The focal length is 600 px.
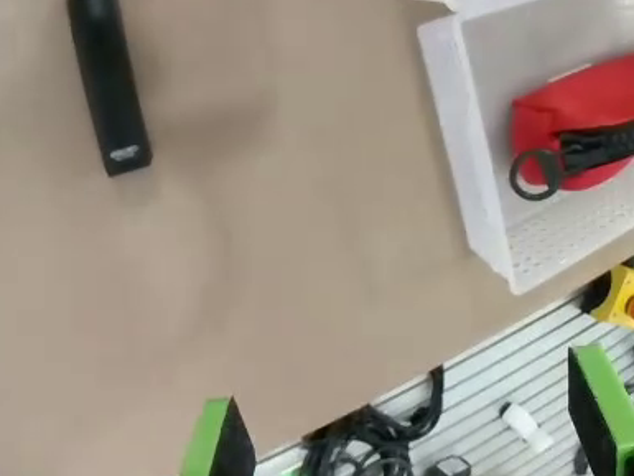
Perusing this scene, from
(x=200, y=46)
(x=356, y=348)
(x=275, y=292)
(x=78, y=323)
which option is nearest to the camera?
(x=200, y=46)

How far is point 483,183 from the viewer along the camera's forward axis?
1.291ft

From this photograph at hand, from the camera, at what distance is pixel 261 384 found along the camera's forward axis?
46.8cm

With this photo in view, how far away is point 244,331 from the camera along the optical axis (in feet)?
1.476

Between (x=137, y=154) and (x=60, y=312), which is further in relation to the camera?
(x=60, y=312)

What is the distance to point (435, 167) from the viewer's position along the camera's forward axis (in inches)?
18.06

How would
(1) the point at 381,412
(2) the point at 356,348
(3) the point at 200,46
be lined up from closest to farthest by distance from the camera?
(3) the point at 200,46 → (2) the point at 356,348 → (1) the point at 381,412

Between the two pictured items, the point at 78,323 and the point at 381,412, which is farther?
the point at 381,412

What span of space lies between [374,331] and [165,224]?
0.193 m

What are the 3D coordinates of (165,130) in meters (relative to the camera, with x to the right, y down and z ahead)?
(-0.101, -0.070, 0.385)

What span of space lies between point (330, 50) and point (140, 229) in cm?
18.0

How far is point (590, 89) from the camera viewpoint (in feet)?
1.386

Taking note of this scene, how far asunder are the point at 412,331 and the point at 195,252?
0.652ft

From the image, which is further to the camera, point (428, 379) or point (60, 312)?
point (428, 379)

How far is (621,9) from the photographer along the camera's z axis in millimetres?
466

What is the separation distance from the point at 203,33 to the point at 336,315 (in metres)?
0.236

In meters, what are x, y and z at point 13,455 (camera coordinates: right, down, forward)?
(-0.246, 0.173, 0.417)

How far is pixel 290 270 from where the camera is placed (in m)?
0.447

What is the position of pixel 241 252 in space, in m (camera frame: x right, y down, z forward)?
(-0.055, 0.011, 0.429)

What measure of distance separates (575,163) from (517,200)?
97 millimetres

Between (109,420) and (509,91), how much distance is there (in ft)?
1.351

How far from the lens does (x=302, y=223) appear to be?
43.7 centimetres

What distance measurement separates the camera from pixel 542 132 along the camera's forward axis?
0.416 meters
